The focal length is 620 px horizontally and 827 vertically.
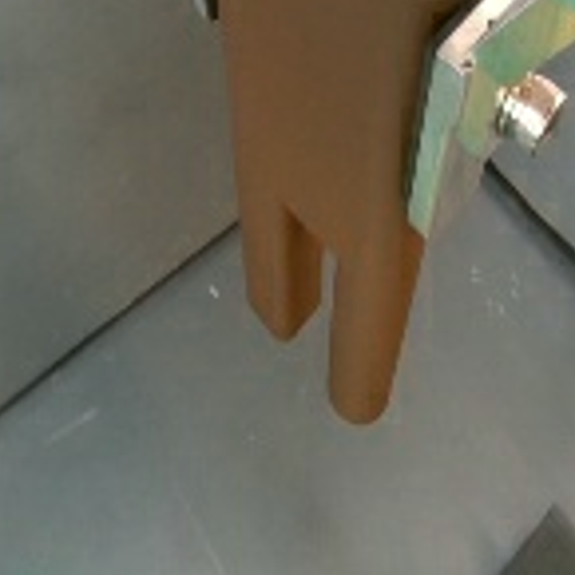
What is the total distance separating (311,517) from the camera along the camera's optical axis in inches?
12.81

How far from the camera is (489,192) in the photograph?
40.7 centimetres

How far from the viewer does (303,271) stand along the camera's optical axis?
8.41 inches

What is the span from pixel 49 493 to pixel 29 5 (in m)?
0.19

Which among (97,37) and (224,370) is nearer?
(97,37)

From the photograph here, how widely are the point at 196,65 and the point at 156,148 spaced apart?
4.4cm

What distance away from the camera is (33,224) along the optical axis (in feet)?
1.07

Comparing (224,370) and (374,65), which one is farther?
(224,370)

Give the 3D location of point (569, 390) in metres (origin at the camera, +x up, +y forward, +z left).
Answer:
(-0.044, 0.355, -0.160)

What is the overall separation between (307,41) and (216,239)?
264mm

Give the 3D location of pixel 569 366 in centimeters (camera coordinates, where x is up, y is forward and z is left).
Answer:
(-3.4, 36.1, -16.3)

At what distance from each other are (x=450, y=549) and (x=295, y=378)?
0.10m

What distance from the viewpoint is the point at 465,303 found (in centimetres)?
37.5

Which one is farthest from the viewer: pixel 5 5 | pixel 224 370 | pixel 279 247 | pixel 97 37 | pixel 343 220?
pixel 224 370

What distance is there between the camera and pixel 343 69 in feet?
0.41

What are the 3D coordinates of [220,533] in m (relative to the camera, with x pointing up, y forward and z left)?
(-0.092, 0.322, 0.034)

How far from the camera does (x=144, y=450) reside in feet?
1.10

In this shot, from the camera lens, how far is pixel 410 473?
0.34 meters

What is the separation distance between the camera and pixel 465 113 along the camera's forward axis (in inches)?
4.16

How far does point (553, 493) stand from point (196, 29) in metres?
0.28

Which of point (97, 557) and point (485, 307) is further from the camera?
point (485, 307)

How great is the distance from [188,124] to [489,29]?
0.28 metres

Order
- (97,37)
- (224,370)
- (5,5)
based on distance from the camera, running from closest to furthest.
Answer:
(5,5) → (97,37) → (224,370)
